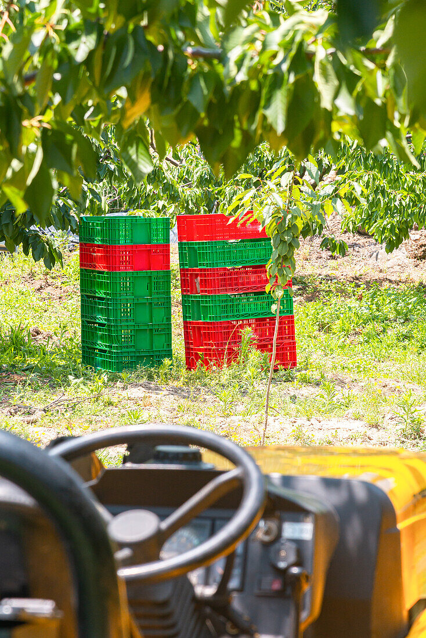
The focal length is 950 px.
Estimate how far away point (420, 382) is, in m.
5.32
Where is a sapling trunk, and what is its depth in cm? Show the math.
Position in the image: (271, 372)
Endpoints: (263, 445), (280, 297)
Apparent size = sqrt((280 - 263)**2 + (445 - 297)**2) = 149 px
Physical size ~ 70.3 cm
Depth = focal length * physical size / apparent size = 950 * 70.3 / 149 = 448.2 cm
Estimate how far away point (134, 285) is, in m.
5.42
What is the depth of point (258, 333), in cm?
549.5
